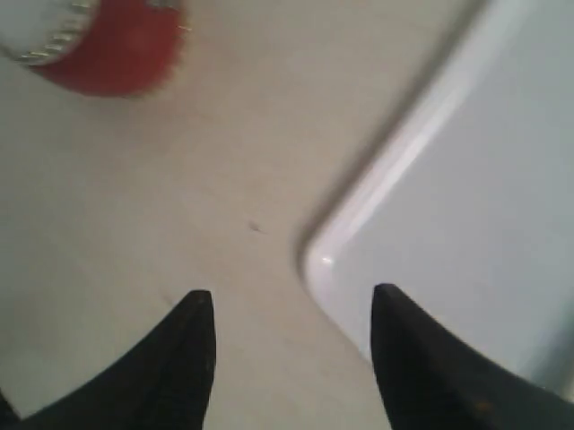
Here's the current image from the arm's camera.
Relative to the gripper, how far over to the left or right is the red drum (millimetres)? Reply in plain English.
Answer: Roughly 126 millimeters left for the red drum.
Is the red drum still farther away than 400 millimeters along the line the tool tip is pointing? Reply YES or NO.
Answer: NO
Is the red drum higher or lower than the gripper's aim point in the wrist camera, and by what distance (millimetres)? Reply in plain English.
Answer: Target offset 64 millimeters up.
